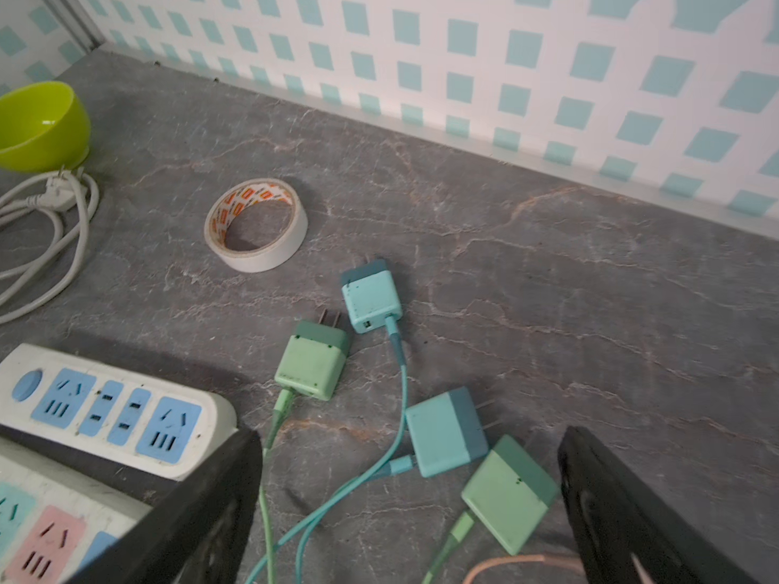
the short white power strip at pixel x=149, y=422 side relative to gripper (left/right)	left
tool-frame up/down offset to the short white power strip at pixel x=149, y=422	down 12 centimetres
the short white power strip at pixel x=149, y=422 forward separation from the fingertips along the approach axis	11 centimetres
